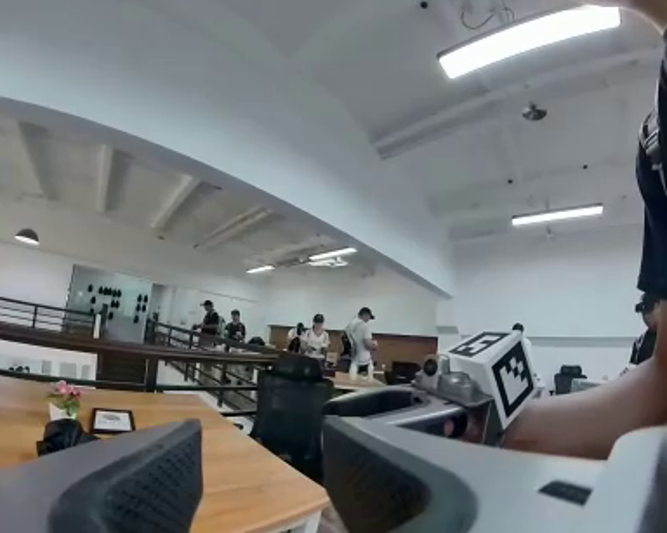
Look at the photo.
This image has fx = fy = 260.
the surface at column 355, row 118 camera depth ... 290.7 cm
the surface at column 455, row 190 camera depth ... 394.1 cm
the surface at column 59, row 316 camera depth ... 364.6 cm
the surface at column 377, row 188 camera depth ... 309.4 cm
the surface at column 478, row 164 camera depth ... 338.3 cm
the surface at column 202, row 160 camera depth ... 145.8 cm
